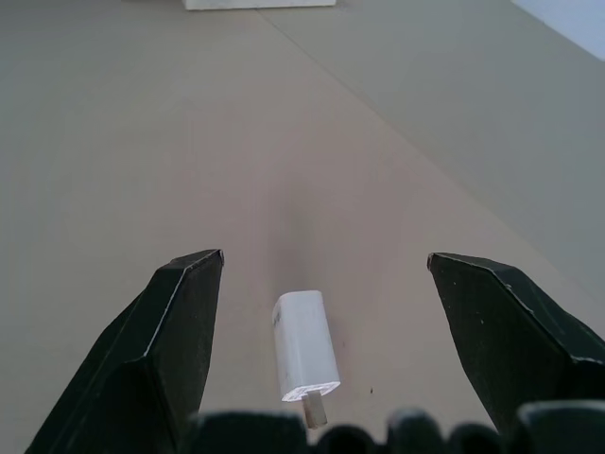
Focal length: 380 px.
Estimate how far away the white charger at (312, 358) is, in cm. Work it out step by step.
Actual size ≈ 3.0 cm
Edge pixels: (276, 363), (335, 355)
Apparent size = sqrt((335 - 276)^2 + (363 - 355)^2) = 60 px
Distance = focal length * actual size / apparent size = 380 * 3.0 / 60 = 19.0 cm
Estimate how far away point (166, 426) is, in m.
0.064
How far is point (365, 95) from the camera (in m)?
0.348
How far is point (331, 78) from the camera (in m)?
0.351
